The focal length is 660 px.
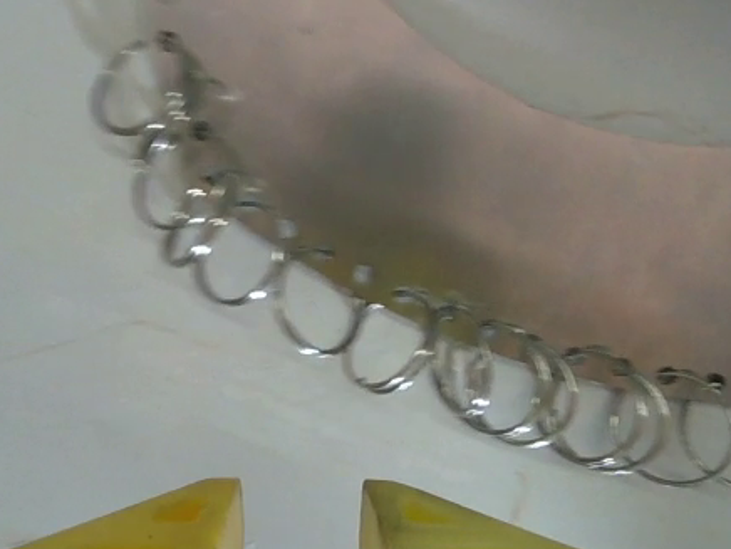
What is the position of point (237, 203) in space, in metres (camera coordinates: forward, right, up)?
(0.142, -0.028, 0.015)

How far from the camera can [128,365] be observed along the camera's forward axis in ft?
0.498

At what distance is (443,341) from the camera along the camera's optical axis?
14.9 cm

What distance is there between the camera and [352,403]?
15.3 centimetres

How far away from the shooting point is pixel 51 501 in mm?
160

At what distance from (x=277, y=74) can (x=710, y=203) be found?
92mm

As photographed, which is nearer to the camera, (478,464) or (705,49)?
(705,49)

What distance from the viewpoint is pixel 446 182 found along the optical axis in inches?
5.55

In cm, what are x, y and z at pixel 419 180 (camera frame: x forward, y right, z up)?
(14.1, 1.1, 2.0)

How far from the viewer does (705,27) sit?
134mm

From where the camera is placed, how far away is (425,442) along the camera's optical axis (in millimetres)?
154

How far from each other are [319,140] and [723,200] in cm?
8.3

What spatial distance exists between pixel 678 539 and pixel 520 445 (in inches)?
1.70

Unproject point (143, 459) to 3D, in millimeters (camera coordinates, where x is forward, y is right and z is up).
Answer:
(157, -55, -45)

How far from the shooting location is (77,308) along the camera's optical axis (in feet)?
0.489

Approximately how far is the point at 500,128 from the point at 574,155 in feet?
0.052

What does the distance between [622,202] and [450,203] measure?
0.115ft

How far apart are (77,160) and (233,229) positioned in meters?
0.038

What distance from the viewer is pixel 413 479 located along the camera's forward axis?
0.156 m
